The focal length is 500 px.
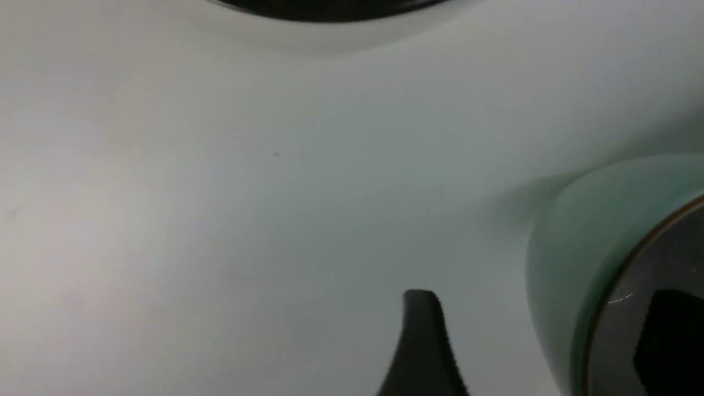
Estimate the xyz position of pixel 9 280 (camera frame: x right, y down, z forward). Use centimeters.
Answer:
(-11.6, 2.6, 16.8)

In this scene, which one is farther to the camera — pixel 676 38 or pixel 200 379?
pixel 200 379

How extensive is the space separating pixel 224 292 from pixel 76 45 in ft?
0.297

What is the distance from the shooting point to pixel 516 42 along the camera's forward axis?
15.4cm

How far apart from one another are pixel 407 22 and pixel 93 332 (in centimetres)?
14.7

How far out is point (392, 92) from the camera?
0.157 meters

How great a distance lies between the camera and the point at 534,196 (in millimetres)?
163

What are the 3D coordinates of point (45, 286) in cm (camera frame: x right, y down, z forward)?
(-10.4, 2.8, 16.8)

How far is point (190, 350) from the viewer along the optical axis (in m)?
0.173

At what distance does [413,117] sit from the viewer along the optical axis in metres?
0.158

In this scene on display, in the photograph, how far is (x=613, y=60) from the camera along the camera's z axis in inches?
6.11

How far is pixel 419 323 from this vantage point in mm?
98

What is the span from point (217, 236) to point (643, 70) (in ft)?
0.478

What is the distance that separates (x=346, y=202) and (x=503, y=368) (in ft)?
0.266

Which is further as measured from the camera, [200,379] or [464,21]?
[200,379]

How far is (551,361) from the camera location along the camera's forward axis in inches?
6.70

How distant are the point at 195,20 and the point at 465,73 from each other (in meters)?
0.085

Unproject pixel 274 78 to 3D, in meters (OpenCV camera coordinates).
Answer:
(-0.025, -0.040, 0.156)

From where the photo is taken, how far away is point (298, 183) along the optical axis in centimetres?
16.2

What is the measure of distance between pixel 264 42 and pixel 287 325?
9.4 centimetres

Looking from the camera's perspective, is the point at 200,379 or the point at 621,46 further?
the point at 200,379
